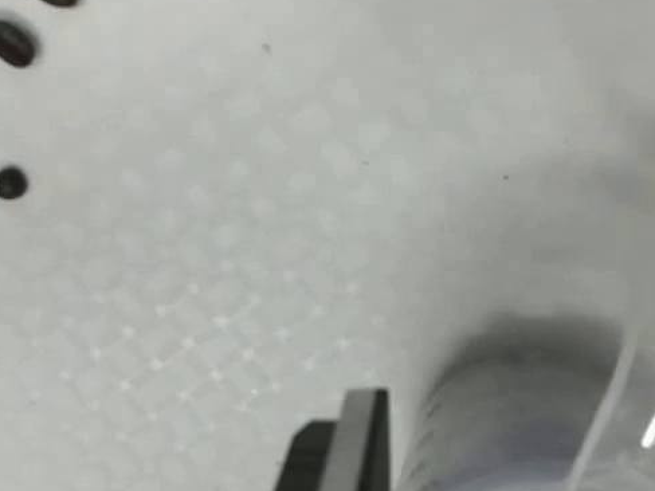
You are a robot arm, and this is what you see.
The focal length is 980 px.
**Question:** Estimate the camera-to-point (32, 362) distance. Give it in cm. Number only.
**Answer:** 28.6

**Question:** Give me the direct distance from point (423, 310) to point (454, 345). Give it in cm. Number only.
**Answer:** 1.3

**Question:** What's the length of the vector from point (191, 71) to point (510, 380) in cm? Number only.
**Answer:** 11.1

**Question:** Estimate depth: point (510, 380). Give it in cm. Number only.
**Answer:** 24.9

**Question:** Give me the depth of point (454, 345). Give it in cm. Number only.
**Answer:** 26.6

